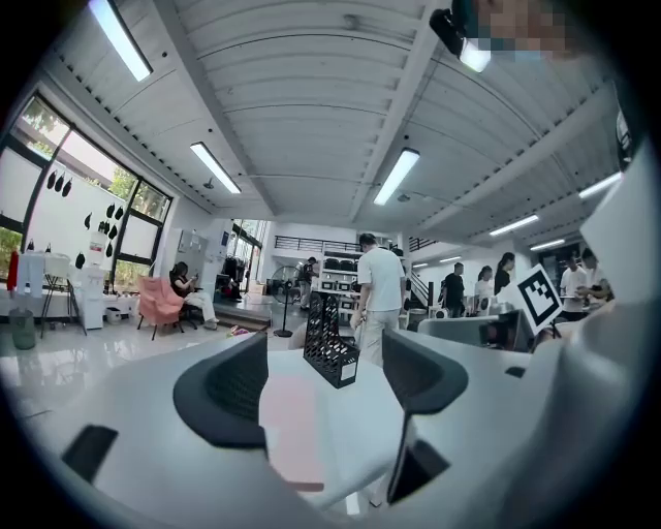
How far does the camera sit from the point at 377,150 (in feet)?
5.47

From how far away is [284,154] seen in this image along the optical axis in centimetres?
197.5

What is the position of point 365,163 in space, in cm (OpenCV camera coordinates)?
(54.8, -140.9, 205.9)

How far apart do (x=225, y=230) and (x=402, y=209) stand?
5067 mm

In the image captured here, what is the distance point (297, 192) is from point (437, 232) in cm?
388.8

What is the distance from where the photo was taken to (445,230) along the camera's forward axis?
151.85 inches

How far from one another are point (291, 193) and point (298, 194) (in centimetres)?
15.2

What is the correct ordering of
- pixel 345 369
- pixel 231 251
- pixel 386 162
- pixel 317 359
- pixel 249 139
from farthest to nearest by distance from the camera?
pixel 231 251 > pixel 386 162 > pixel 249 139 > pixel 317 359 > pixel 345 369

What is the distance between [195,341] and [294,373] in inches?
94.98

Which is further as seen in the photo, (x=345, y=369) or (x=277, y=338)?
(x=277, y=338)

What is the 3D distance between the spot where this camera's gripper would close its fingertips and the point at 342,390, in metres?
0.48

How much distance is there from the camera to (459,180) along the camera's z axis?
6.343 ft

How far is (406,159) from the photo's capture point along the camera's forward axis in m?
1.44

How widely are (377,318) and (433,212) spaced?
304.8cm

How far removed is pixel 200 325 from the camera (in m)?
2.37

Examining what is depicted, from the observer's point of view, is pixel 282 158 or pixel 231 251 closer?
pixel 282 158

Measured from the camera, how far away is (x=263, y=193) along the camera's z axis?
2869 millimetres

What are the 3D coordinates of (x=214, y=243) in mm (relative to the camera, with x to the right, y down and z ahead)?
(-3373, -468, 4020)

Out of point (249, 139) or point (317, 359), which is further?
point (249, 139)

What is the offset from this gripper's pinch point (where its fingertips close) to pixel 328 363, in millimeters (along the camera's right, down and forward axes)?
(-5, 313, 377)

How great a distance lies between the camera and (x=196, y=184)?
262.3cm

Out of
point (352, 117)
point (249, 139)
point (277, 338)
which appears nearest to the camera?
point (352, 117)

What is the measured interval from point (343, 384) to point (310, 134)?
231.2 cm

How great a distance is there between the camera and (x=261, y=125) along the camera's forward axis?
1460mm

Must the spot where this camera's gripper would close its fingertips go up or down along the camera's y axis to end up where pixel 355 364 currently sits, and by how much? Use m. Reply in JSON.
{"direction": "down", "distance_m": 0.310}

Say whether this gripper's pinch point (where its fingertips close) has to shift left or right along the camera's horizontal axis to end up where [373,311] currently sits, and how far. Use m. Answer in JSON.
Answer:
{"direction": "right", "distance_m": 0.422}

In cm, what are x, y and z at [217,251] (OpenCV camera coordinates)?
(-341.5, -23.1, 422.7)
